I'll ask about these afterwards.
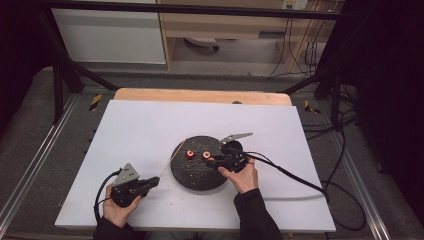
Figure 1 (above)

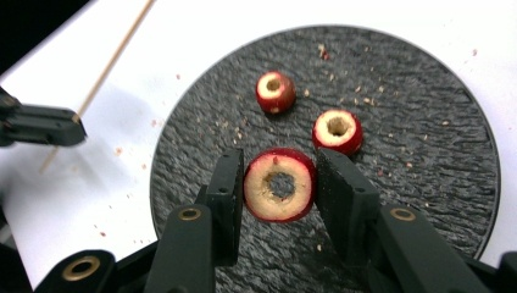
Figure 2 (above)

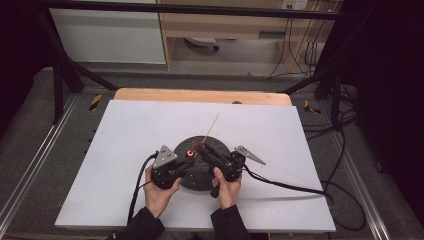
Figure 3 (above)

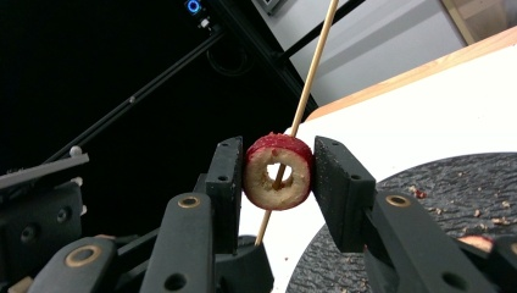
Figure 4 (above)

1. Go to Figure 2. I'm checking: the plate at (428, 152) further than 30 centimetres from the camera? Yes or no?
No
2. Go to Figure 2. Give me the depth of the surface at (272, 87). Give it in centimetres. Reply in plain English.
Around 19.3 centimetres.
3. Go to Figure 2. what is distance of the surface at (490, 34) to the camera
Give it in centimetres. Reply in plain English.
I'd estimate 18.5 centimetres.
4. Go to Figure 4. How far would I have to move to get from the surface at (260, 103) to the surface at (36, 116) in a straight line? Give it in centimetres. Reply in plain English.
My estimate is 107.0 centimetres.
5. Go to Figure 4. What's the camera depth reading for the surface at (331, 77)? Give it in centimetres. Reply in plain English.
Somewhere near 173.6 centimetres.
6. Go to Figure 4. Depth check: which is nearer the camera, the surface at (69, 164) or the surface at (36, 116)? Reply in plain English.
It looks like the surface at (69, 164) is nearer.
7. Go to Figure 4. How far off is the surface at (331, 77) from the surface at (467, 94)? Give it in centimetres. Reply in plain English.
Around 154.1 centimetres.
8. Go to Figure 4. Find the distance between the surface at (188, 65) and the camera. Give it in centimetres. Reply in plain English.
Maybe 139.3 centimetres.
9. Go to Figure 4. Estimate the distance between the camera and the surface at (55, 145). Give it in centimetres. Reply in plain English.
Around 106.7 centimetres.
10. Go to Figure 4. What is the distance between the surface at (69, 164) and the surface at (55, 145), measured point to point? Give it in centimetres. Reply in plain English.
I'd say 116.7 centimetres.
